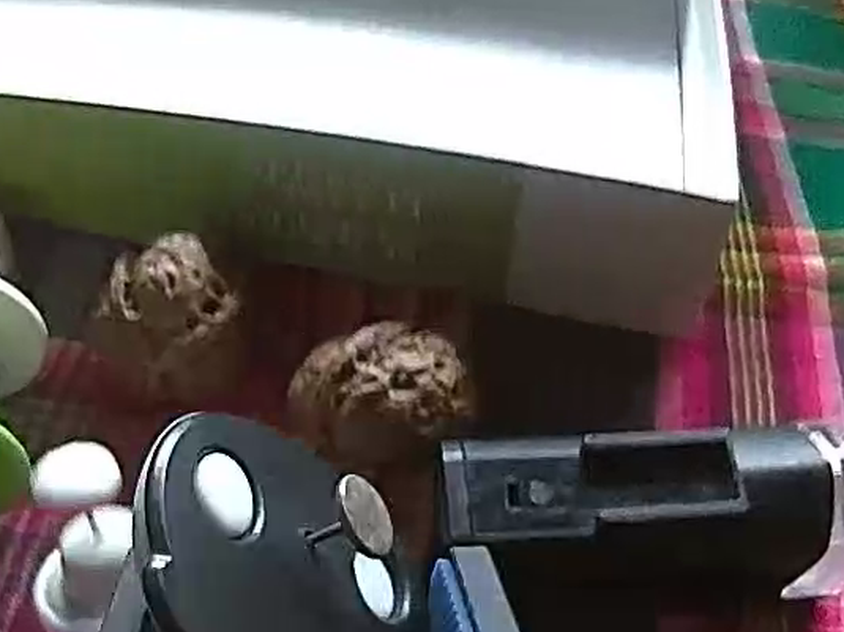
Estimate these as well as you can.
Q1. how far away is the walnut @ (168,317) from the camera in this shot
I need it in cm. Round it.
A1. The walnut @ (168,317) sits about 16 cm away.

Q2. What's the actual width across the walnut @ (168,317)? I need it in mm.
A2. The walnut @ (168,317): about 24 mm.

